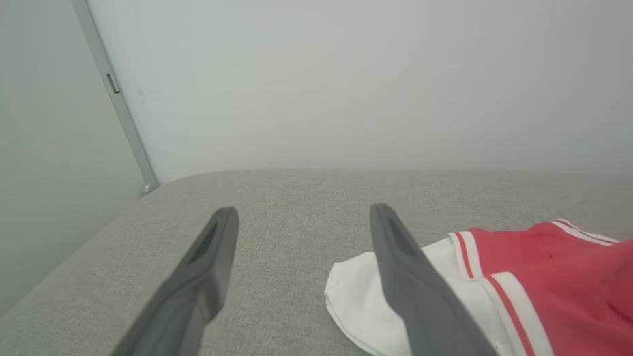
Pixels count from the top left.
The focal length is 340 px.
| the point at <187, 190> depth (centimeters) | 44 |
| farther from camera (the point at <515, 293> vs the point at <253, 160>) | point at <253, 160> |
| the point at <287, 312> z distance from camera (centimeters) | 23 |
| the point at <225, 97> camera distance (centimeters) | 60 |
| the point at <449, 217> depth from viewpoint (centimeters) | 30 |
| the point at <550, 80> depth (from camera) (centimeters) | 47 |
